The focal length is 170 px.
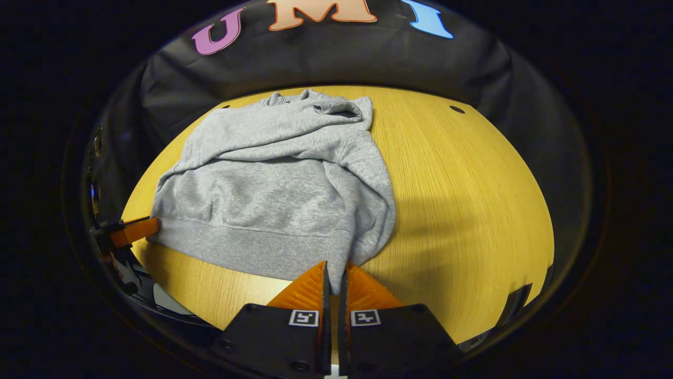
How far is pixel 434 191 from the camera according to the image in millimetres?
189

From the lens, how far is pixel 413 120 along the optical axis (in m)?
0.307

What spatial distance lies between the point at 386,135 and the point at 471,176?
0.539 ft

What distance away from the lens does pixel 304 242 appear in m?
0.156

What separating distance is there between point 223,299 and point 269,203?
0.139 m

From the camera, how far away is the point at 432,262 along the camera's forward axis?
0.445ft

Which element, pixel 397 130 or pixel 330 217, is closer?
pixel 330 217

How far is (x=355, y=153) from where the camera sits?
0.210 meters

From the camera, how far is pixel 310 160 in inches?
8.81

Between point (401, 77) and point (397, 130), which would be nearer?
point (397, 130)

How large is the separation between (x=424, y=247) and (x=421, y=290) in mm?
51

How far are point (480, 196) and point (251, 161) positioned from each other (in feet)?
1.143

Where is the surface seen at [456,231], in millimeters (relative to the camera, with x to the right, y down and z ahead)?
(136, 49, 153)

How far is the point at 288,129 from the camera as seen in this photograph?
252mm

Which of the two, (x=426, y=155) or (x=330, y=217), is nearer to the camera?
(x=330, y=217)

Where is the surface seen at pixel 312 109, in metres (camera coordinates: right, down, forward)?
(-0.049, -0.187, 0.292)

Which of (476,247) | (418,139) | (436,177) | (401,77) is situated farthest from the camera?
(401,77)

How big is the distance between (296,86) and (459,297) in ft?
2.516

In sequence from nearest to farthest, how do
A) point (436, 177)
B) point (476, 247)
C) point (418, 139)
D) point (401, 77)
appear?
point (476, 247)
point (436, 177)
point (418, 139)
point (401, 77)

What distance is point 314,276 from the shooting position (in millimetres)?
112

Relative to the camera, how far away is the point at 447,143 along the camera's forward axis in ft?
0.835

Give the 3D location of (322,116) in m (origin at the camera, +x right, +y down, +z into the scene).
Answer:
(-0.026, -0.147, 0.257)

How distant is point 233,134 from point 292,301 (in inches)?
12.19
